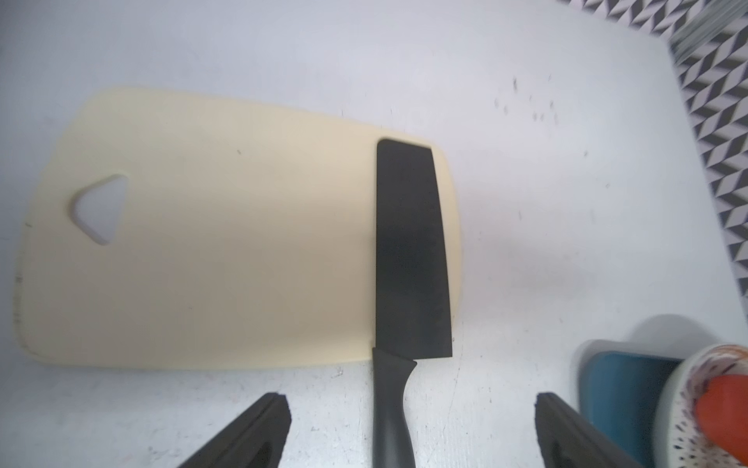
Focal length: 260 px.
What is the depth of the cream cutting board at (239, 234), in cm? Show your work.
Real span ≈ 20.6 cm
Edges: (233, 367), (247, 101)
Span in the image = √((247 − 233)² + (367 − 101)²) = 266 px
Distance from the camera = focal length × real span / span in the image = 260 × 20.6 / 266 = 20.1 cm
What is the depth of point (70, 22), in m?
0.211
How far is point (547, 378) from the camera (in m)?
0.246
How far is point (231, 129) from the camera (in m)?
0.224
